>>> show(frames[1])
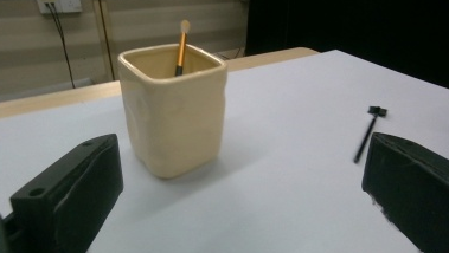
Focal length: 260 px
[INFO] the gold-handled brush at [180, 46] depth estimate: 0.27m
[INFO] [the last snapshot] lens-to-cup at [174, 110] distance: 0.21m
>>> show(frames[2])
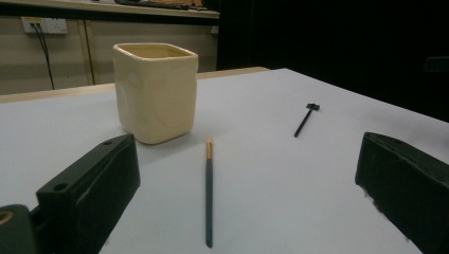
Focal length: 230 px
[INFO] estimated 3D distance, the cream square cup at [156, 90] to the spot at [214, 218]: 0.15m
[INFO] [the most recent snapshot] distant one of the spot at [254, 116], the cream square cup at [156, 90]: the spot at [254, 116]
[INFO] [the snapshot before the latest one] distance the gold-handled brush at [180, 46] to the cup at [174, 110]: 0.09m
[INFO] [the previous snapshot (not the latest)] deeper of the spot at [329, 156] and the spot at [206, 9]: the spot at [206, 9]
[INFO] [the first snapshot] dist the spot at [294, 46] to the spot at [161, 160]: 1.43m
